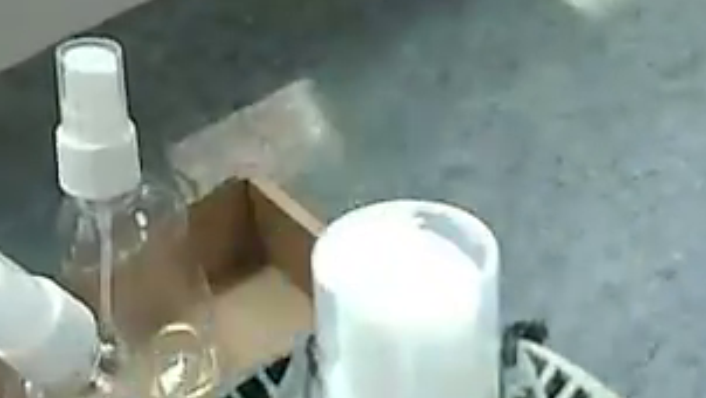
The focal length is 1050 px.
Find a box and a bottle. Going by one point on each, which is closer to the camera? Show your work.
Box: pixel (253, 235), depth ≈ 40.4 cm
Bottle: pixel (134, 265), depth ≈ 32.2 cm
Depths: 32.2 < 40.4
Closer: bottle
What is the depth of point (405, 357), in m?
0.116
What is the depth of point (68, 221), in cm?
30.9
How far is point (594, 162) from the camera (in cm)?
43.7
